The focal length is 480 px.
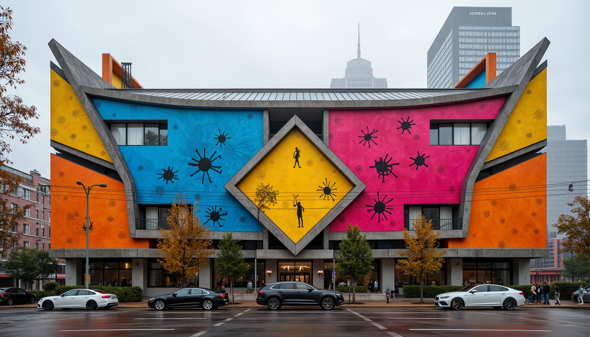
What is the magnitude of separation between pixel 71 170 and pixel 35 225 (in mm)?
41194

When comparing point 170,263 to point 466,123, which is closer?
point 170,263

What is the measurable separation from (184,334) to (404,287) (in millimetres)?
28431

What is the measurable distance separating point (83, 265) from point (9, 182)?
30.9m

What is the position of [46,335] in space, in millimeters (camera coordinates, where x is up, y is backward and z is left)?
(-5662, -16219, 8408)

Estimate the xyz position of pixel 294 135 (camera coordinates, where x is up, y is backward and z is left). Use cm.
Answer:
(288, -4228, 6)

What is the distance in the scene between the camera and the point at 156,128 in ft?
144

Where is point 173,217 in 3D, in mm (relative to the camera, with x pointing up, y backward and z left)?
(-3973, -38594, 9800)

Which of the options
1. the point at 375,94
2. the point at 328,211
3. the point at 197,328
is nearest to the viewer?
the point at 197,328

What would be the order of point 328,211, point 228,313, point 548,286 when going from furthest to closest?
point 328,211 > point 548,286 > point 228,313

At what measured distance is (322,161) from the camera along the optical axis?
1656 inches

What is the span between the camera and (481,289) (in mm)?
27844

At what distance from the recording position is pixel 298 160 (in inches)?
1660

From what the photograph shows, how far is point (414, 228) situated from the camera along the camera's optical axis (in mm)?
42625

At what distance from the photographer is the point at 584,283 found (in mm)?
40688

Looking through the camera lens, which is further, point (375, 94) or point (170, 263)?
point (375, 94)

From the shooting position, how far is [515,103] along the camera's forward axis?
41.0 m

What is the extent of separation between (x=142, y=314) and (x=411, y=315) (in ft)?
45.4

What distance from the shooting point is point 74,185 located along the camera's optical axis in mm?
41094

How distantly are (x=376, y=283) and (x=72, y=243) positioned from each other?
26.5 metres

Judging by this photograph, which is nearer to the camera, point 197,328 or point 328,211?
point 197,328

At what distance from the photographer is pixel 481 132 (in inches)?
1699

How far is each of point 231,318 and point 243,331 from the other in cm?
568
